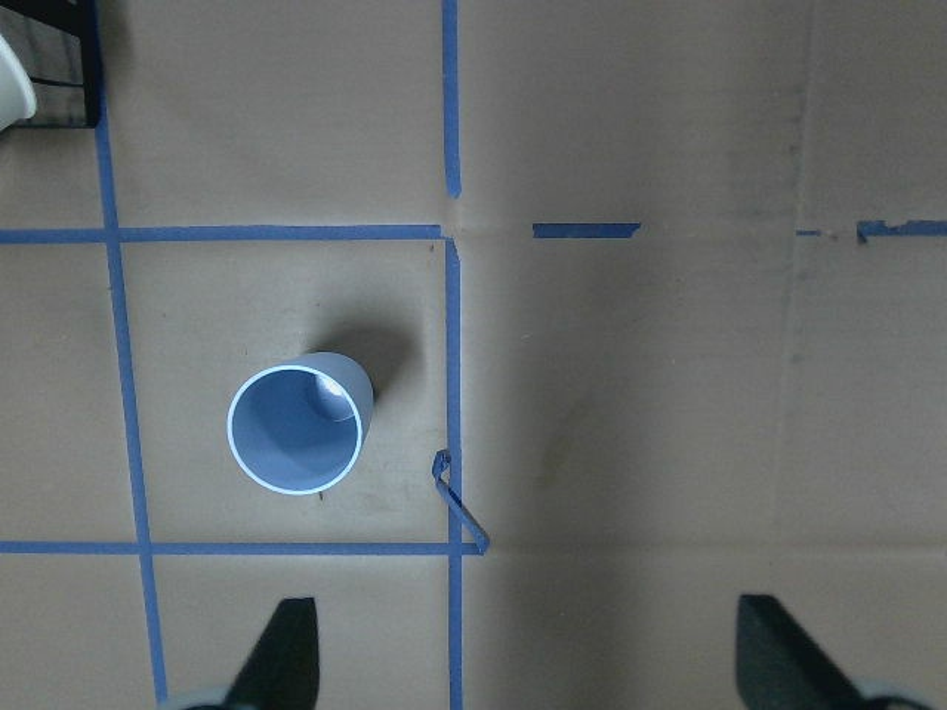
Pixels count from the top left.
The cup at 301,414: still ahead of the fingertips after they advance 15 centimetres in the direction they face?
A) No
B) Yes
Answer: B
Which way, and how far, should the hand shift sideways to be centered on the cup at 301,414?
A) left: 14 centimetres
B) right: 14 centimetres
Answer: A
